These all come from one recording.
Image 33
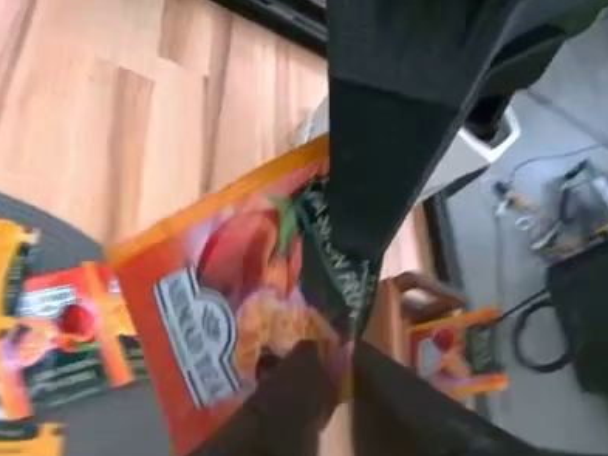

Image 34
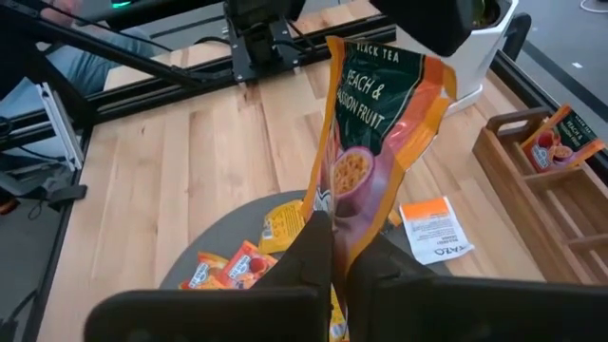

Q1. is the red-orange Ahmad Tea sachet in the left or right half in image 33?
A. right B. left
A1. B.

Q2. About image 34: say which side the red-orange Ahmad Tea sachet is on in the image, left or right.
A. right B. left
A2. A.

